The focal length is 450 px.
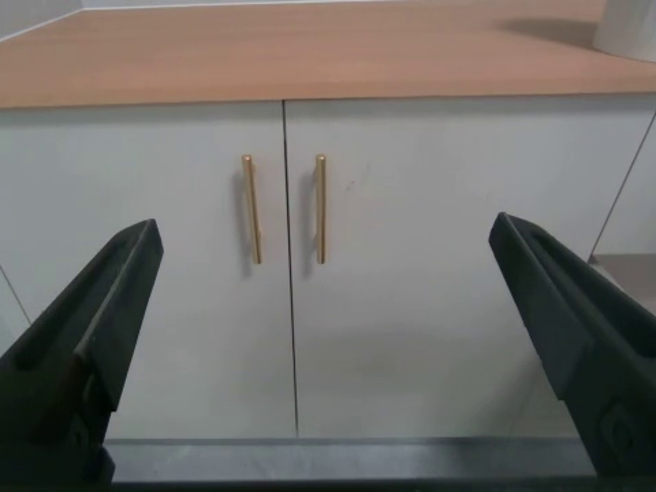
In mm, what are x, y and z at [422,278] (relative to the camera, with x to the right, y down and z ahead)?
(127, 43, 614)

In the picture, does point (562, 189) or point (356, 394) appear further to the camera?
point (356, 394)

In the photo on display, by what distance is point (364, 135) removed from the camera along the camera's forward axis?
48.5 cm

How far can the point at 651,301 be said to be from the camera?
27.12 inches

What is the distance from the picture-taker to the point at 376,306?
64.2 cm

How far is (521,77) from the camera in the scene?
18.07 inches

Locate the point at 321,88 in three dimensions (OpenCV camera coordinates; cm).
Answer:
(-0.7, -15.7, 44.7)

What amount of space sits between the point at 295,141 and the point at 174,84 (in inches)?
5.41

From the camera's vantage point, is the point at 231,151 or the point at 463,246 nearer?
the point at 231,151

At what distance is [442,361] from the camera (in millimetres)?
722

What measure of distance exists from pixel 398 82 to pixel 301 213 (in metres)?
0.184

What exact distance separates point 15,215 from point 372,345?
0.520m

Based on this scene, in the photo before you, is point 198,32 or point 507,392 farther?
point 507,392

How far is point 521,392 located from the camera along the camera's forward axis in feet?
2.558

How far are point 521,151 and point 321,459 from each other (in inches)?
27.99

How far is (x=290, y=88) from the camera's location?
0.445 meters

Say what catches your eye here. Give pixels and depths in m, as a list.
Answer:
- cabinet doors (407,260): 0.593 m

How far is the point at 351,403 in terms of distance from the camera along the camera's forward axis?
78.2cm
